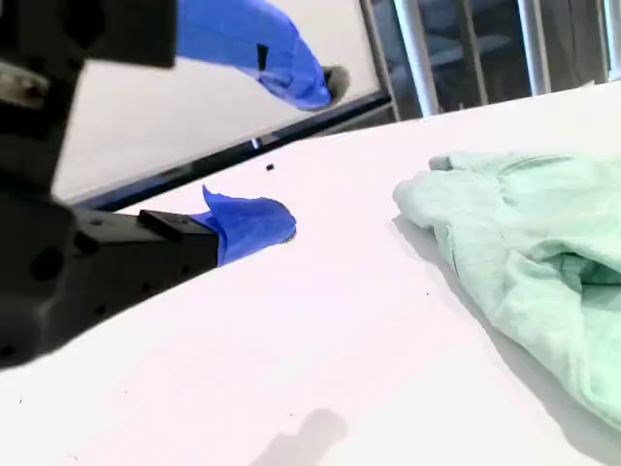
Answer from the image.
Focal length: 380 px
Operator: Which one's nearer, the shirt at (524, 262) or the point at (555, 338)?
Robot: The point at (555, 338).
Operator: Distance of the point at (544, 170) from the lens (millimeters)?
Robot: 194 mm.
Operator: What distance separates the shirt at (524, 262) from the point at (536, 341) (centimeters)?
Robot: 3.2 cm.
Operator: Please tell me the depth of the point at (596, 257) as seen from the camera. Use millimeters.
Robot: 107 mm.
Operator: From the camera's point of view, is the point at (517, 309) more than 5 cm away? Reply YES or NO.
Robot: YES.
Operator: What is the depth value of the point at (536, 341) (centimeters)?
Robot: 9.4 cm.
